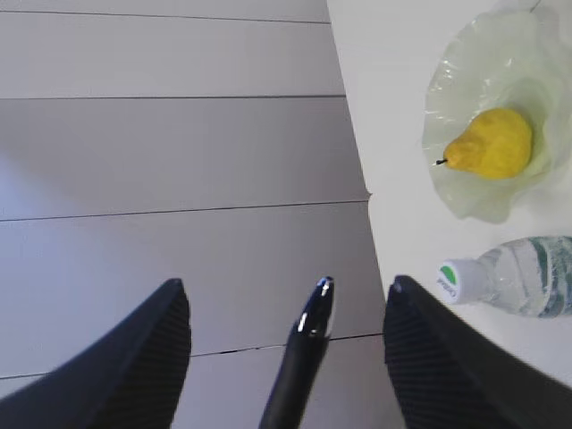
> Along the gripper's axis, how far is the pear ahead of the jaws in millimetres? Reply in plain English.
Something like 333 mm.
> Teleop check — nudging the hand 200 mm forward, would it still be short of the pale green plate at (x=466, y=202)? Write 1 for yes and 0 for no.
1
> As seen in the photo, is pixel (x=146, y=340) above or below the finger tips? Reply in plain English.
In the photo, pixel (x=146, y=340) is below the finger tips.
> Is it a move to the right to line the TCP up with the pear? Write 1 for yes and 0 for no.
1
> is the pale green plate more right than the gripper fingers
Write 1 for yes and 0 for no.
1
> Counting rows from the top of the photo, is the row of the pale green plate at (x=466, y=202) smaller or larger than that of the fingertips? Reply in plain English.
The row number is smaller for the pale green plate at (x=466, y=202).
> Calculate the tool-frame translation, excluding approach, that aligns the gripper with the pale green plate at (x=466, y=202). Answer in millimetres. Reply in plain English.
The gripper should go 219 mm to the right and 144 mm down.
